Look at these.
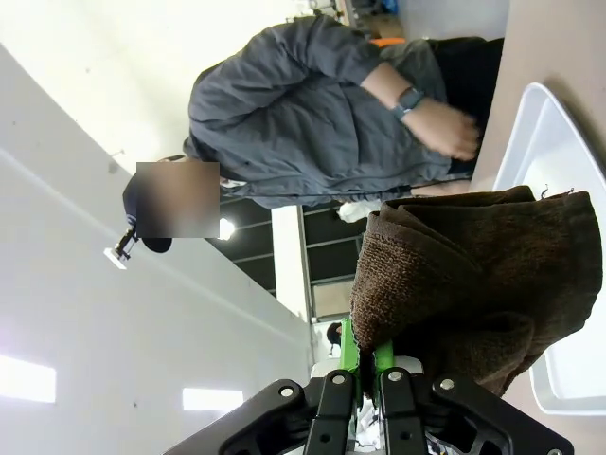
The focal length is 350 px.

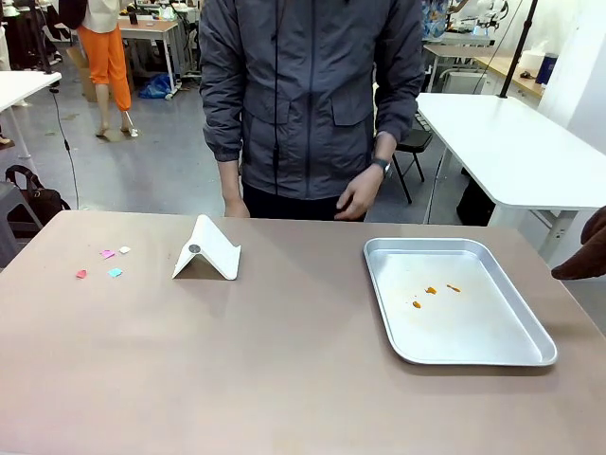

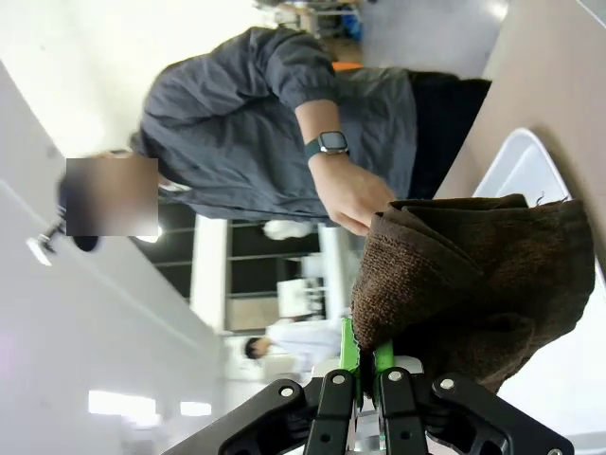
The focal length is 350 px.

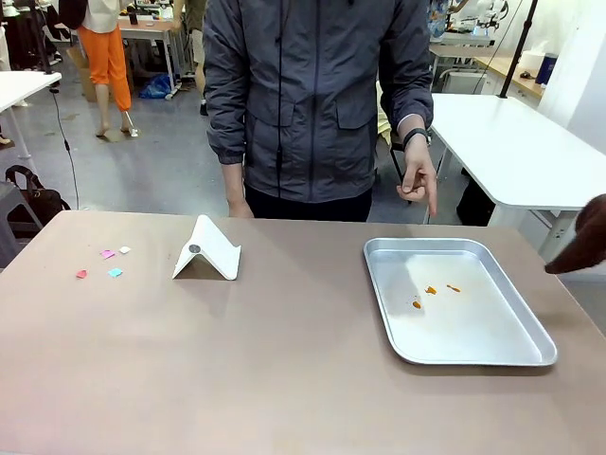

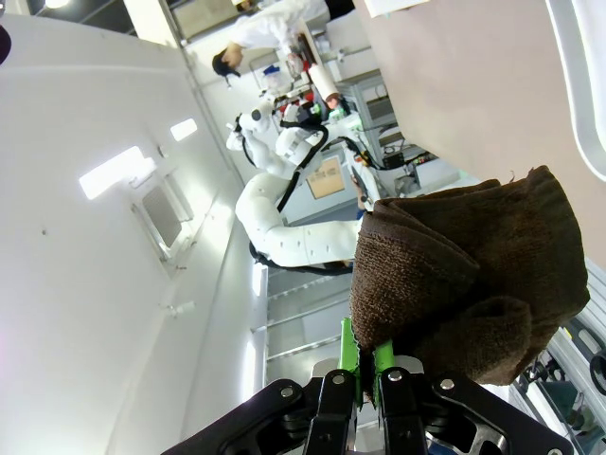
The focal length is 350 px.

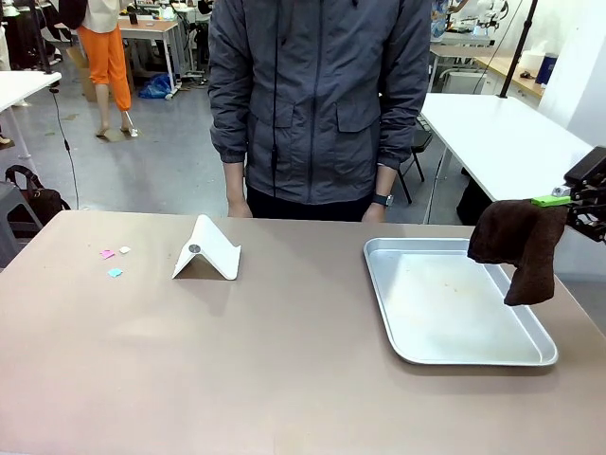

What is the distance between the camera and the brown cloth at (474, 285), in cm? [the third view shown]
12.3 cm.

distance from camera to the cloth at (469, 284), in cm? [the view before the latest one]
11.8 cm.

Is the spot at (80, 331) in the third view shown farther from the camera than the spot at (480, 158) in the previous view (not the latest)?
Yep.

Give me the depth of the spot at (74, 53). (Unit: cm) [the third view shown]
282.9 cm.

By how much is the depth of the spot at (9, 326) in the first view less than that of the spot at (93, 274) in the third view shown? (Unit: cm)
111.8 cm.

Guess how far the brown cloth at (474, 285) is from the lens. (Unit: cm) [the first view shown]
12.4 cm.

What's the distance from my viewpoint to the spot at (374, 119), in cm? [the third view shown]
62.0 cm.

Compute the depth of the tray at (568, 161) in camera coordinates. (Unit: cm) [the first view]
29.0 cm.

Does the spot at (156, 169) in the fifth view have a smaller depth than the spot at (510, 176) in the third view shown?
Nope.

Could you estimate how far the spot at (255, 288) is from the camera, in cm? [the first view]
435.3 cm.

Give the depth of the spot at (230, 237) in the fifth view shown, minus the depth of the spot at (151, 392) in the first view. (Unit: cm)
252.1 cm.

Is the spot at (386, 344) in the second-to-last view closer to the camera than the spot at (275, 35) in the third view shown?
Yep.

